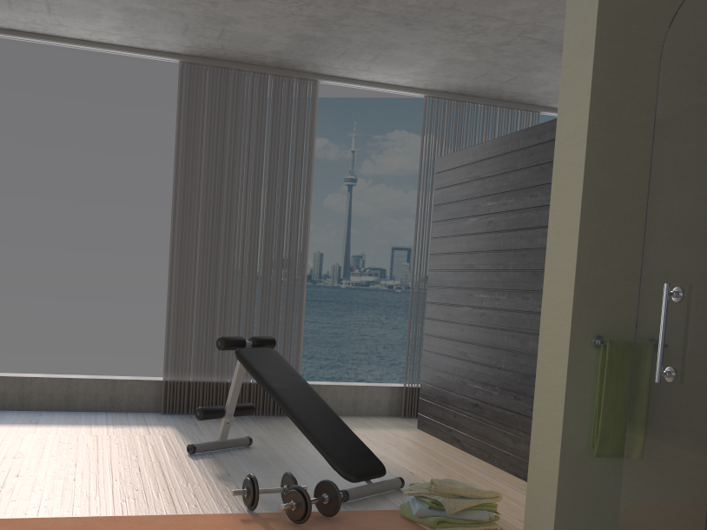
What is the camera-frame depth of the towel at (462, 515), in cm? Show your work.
Edges: (408, 503), (493, 519)
Actual size across the view ≈ 41.3 cm
Apparent size = √((493 - 408)² + (519 - 503)²) = 86 px
Focal length ≈ 770 px
Depth = focal length · actual size / apparent size = 770 · 41.3 / 86 = 369.8 cm
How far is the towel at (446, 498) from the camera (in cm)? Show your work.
Edges: (403, 488), (501, 499)
Actual size across the view ≈ 47.3 cm
Apparent size = √((501 - 403)² + (499 - 488)²) = 99 px
Depth = focal length · actual size / apparent size = 770 · 47.3 / 99 = 367.9 cm
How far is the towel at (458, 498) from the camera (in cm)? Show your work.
Edges: (403, 488), (501, 499)
Actual size across the view ≈ 47.4 cm
Apparent size = √((501 - 403)² + (499 - 488)²) = 99 px
Depth = focal length · actual size / apparent size = 770 · 47.4 / 99 = 368.7 cm
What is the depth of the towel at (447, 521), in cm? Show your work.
Edges: (400, 510), (495, 525)
Actual size across the view ≈ 46.1 cm
Apparent size = √((495 - 400)² + (525 - 510)²) = 96 px
Depth = focal length · actual size / apparent size = 770 · 46.1 / 96 = 369.8 cm
